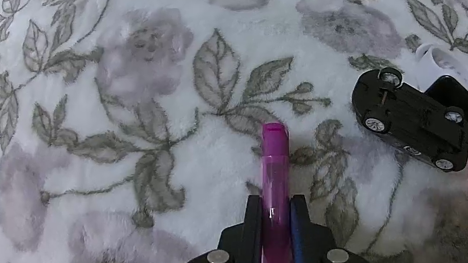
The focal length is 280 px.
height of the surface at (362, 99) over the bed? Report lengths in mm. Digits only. 19
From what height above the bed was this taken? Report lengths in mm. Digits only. 133
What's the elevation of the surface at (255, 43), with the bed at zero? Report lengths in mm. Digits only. 0
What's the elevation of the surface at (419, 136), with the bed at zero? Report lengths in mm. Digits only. 21
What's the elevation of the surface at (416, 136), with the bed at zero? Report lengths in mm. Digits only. 21
